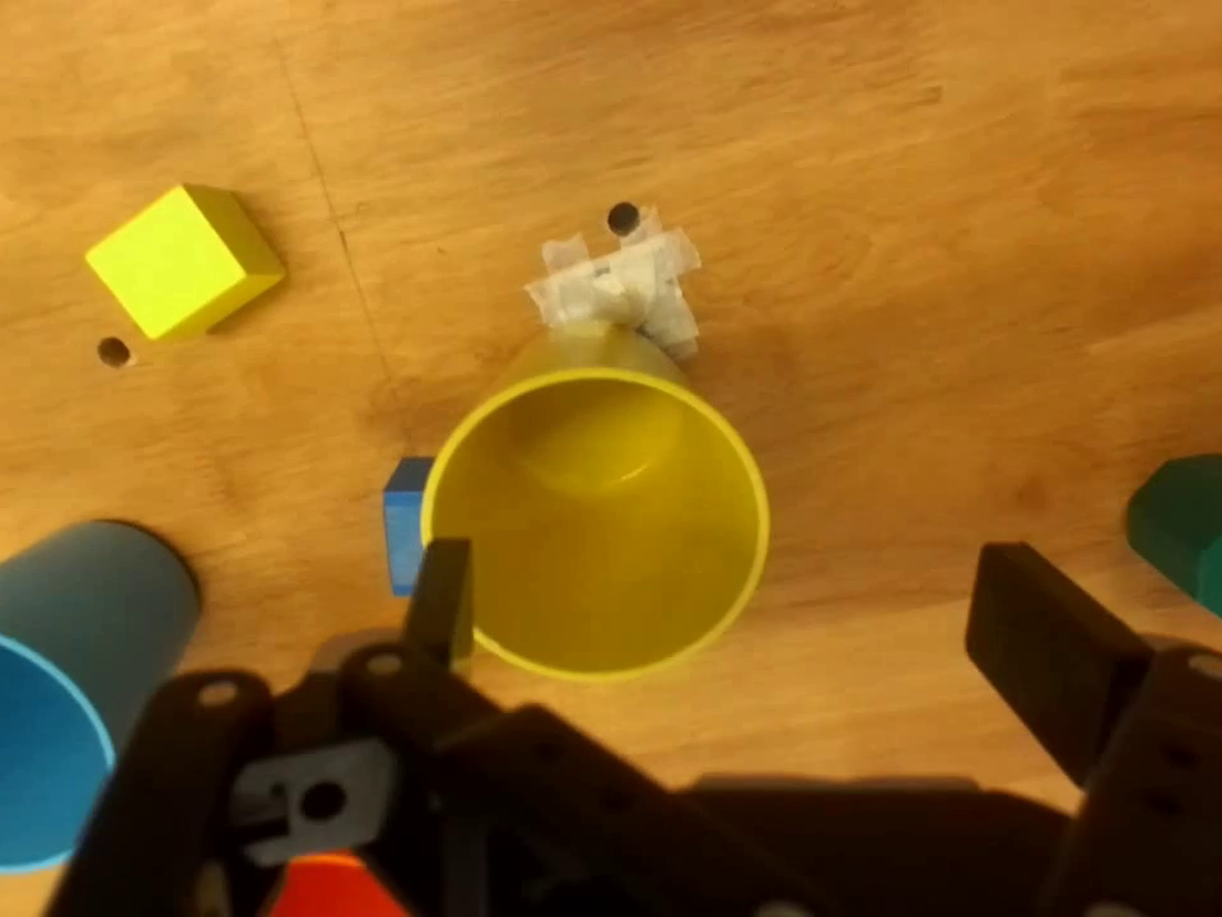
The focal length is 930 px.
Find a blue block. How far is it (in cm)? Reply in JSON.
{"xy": [395, 507], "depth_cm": 26.9}
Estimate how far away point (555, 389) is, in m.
0.276
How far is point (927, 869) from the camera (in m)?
0.085
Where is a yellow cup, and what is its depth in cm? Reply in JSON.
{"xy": [598, 488], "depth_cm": 28.7}
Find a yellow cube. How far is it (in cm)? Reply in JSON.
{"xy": [186, 263], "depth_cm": 24.6}
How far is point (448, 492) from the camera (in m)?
0.218
